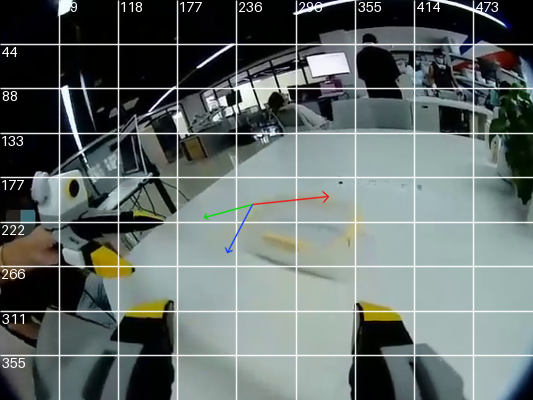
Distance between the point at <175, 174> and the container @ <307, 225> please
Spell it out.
four hundred sixty-six centimetres
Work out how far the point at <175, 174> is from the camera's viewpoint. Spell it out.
four hundred thirty-nine centimetres
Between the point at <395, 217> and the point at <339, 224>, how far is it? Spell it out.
twelve centimetres
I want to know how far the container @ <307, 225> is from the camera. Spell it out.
thirty-nine centimetres
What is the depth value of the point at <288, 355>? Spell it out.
eighteen centimetres
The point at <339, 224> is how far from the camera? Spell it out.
thirty-six centimetres
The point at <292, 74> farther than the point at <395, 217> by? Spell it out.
four hundred forty-six centimetres
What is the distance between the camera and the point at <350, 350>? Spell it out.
sixteen centimetres
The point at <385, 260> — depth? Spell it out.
twenty-six centimetres
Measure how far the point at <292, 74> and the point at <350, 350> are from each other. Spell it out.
six hundred two centimetres
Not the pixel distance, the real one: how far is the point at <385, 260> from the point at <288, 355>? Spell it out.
twenty centimetres
